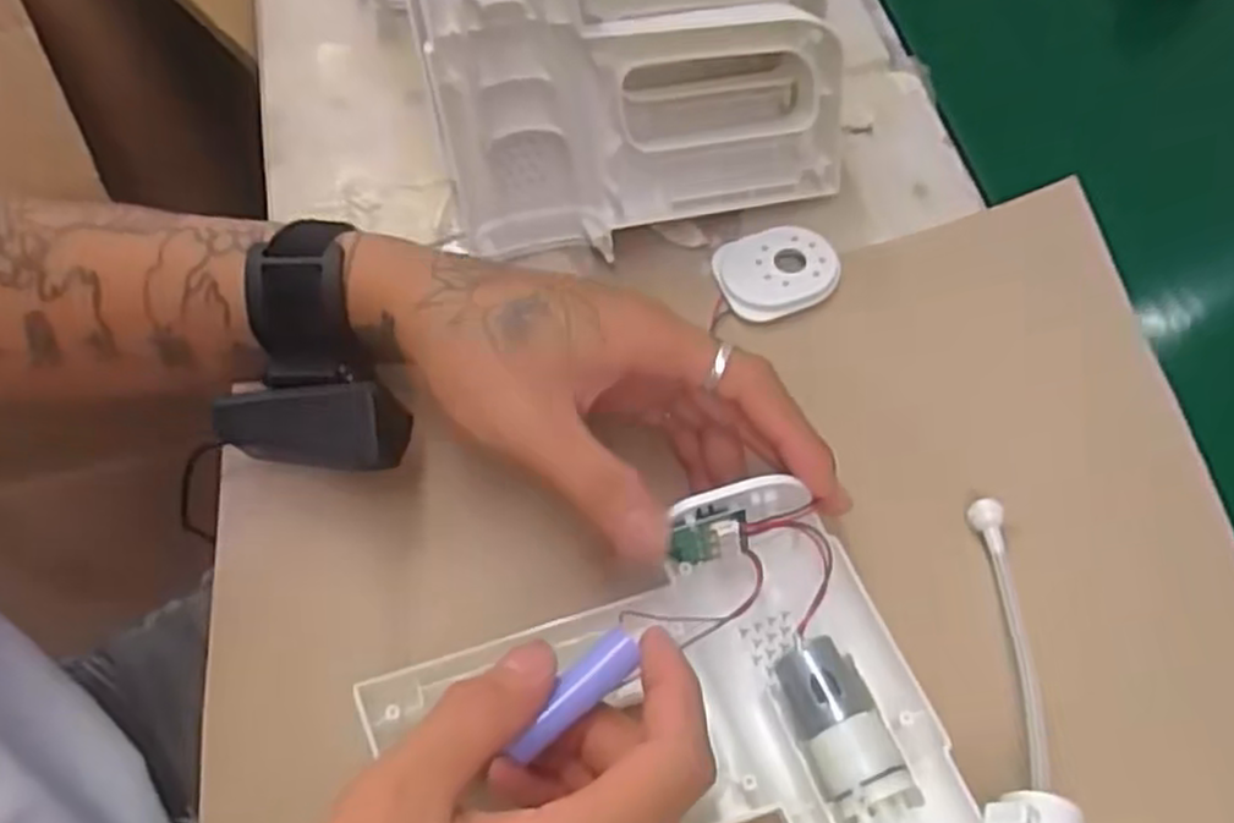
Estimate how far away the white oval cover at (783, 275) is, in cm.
44.3
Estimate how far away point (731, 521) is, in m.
0.339
